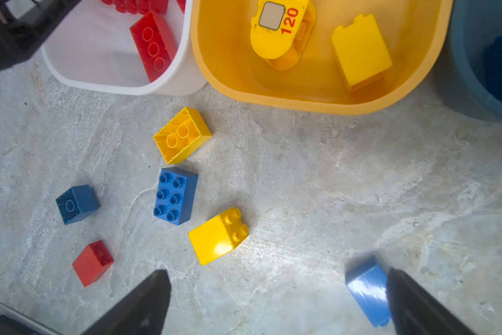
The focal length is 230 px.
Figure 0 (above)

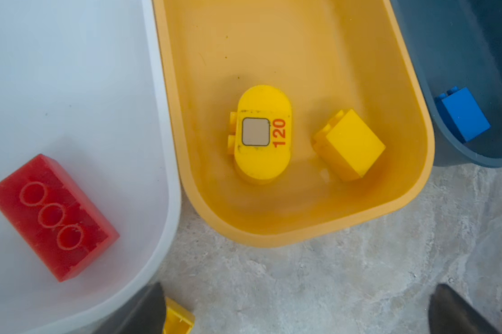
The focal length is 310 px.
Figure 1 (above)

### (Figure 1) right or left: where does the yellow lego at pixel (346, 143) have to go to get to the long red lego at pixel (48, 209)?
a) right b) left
b

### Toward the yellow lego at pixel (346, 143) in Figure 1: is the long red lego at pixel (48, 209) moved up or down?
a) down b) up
b

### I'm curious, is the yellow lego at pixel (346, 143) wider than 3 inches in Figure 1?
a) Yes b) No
b

